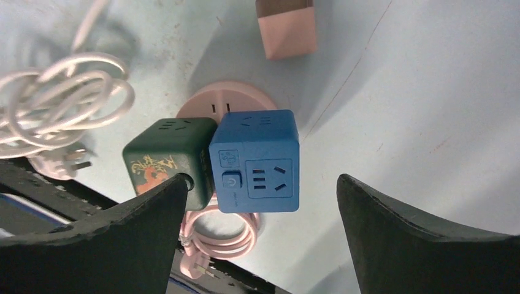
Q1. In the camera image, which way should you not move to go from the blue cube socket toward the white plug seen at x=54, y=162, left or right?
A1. right

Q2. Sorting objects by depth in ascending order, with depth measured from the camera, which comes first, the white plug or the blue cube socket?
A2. the blue cube socket

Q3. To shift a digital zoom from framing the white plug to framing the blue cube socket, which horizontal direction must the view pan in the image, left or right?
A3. right

